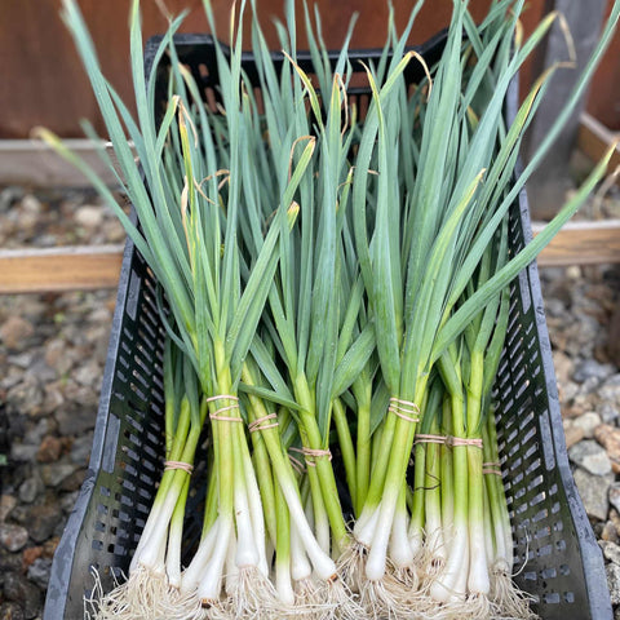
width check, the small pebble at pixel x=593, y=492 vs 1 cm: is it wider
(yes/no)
yes

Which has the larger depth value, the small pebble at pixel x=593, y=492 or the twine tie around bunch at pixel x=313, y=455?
Of the small pebble at pixel x=593, y=492 and the twine tie around bunch at pixel x=313, y=455, the more distant from the viewpoint is the small pebble.

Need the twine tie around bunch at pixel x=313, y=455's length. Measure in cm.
A ruler laid along the twine tie around bunch at pixel x=313, y=455 would read about 3.3 cm.

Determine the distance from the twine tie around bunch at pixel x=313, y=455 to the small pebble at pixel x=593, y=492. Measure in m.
As the crow flies, the twine tie around bunch at pixel x=313, y=455 to the small pebble at pixel x=593, y=492 is 0.314 m.

